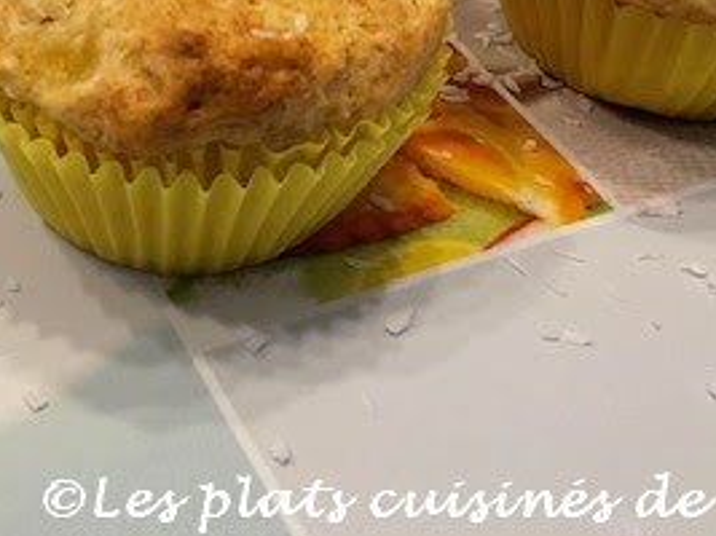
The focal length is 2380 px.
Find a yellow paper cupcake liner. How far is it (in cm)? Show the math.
Position in the image: (194, 183)
Edge pixels: (22, 188), (371, 178)
Size in pixels = √((371 - 22)² + (188 - 178)²) = 349 px
Real size ≈ 4.9 cm
Distance = focal length × real size / size in pixels = 2380 × 4.9 / 349 = 33.4 cm
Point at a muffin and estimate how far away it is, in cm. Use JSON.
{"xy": [191, 46], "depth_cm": 32.5}
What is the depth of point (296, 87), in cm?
32.6
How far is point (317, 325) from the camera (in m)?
0.339
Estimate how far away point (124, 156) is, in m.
0.328
